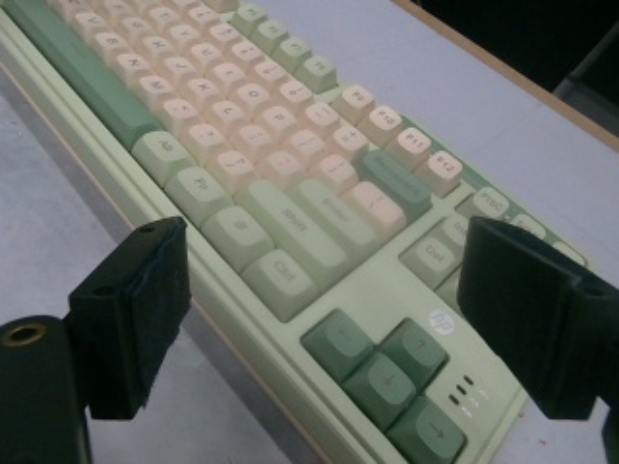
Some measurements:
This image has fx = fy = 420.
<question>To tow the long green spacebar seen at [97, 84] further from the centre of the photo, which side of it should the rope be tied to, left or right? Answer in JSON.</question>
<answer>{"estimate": "left"}</answer>
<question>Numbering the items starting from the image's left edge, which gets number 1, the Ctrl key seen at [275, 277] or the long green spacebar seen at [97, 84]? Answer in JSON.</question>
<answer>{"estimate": "the long green spacebar"}</answer>
